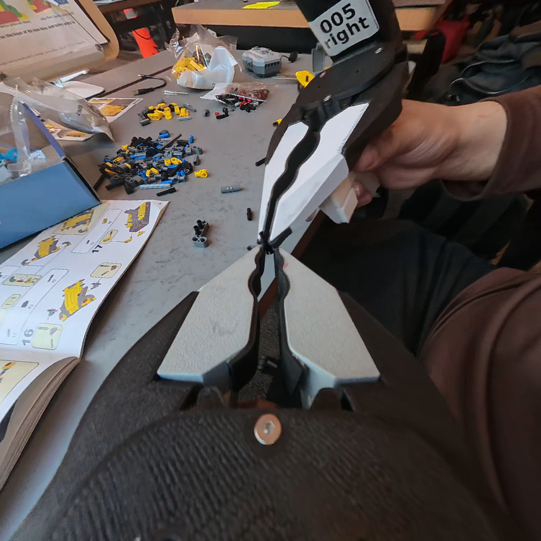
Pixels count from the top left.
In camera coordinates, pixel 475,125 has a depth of 19.0 centimeters.
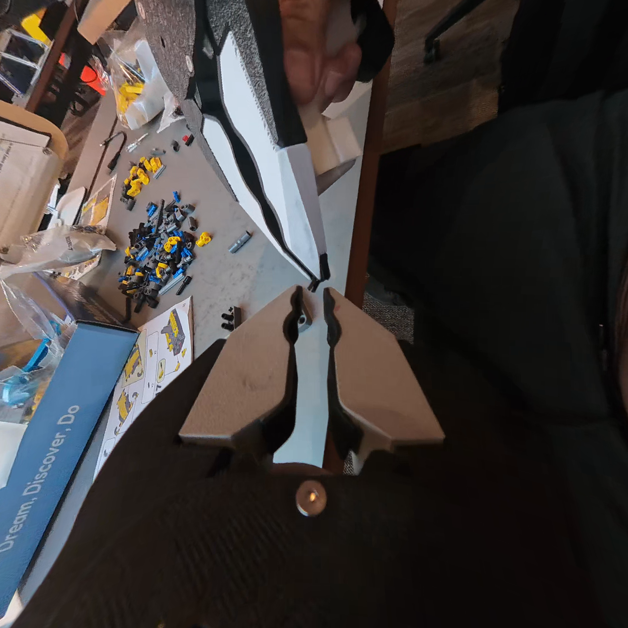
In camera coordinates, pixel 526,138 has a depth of 20.6 centimeters.
